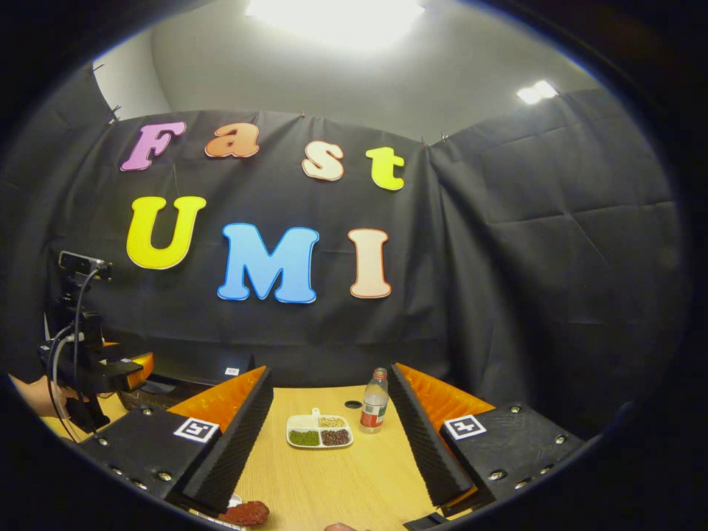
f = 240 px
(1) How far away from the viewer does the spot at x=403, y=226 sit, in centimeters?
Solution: It's roughly 97.4cm from the lens.
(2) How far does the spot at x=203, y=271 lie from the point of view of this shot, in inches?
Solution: Roughly 26.9in from the viewpoint.
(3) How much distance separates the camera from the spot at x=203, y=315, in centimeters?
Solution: Somewhere near 66.0cm.
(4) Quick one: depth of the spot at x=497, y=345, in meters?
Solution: It's roughly 0.708m from the lens.
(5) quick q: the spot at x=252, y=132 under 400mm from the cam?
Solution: no
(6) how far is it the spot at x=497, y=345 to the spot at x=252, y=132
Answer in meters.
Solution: Roughly 1.390m in a straight line.
